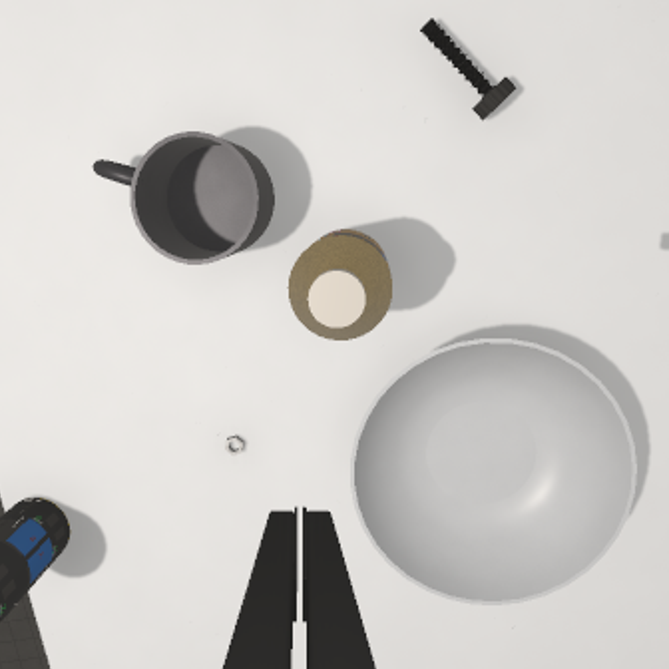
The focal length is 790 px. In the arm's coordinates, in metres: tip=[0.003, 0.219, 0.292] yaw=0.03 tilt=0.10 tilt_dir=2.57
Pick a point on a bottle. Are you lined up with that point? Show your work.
Bottle: at (341, 285)
Where the gripper would land: (346, 309)
Offset right in the picture ≈ -0.004 m
Offset up in the picture ≈ 0.012 m
Picture right, in the arm's axes = (cos(yaw), sin(yaw)) = (cos(0.03), sin(0.03)) = (1.000, 0.030)
Picture up, in the arm's axes = (-sin(yaw), cos(yaw)) = (-0.030, 1.000)
Move = offset right × picture right + offset up × picture up = -0.004 × (1.000, 0.030) + 0.012 × (-0.030, 1.000) = (-0.004, 0.012) m
New position = tip + move = (0.003, 0.219) + (-0.004, 0.012) = (-0.001, 0.231) m
Distance to move = √((-0.004)² + 0.012²) = 0.013 m
Lined up (within 0.02 m)? 0.013 < 0.02, so yes
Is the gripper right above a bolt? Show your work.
Bolt: at (468, 70)
Where the gripper would land: (346, 309)
Offset right in the picture ≈ 0.072 m
Offset up in the picture ≈ 0.139 m
Picture right, in the arm's axes = (cos(yaw), sin(yaw)) = (cos(0.03), sin(0.03)) = (1.000, 0.030)
Picture up, in the arm's axes = (-sin(yaw), cos(yaw)) = (-0.030, 1.000)
Move = offset right × picture right + offset up × picture up = 0.072 × (1.000, 0.030) + 0.139 × (-0.030, 1.000) = (0.068, 0.141) m
New position = tip + move = (0.003, 0.219) + (0.068, 0.141) = (0.071, 0.360) m
Distance to move = √(0.068² + 0.141²) = 0.157 m
Lined up (within 0.02 m)? 0.157 ≥ 0.02, so no
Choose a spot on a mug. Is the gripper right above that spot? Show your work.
Mug: at (196, 196)
Where the gripper would land: (346, 309)
Offset right in the picture ≈ -0.113 m
Offset up in the picture ≈ 0.057 m
Picture right, in the arm's axes = (cos(yaw), sin(yaw)) = (cos(0.03), sin(0.03)) = (1.000, 0.030)
Picture up, in the arm's axes = (-sin(yaw), cos(yaw)) = (-0.030, 1.000)
Move = offset right × picture right + offset up × picture up = -0.113 × (1.000, 0.030) + 0.057 × (-0.030, 1.000) = (-0.115, 0.054) m
New position = tip + move = (0.003, 0.219) + (-0.115, 0.054) = (-0.112, 0.273) m
Distance to move = √((-0.115)² + 0.054²) = 0.127 m
Lined up (within 0.02 m)? 0.127 ≥ 0.02, so no
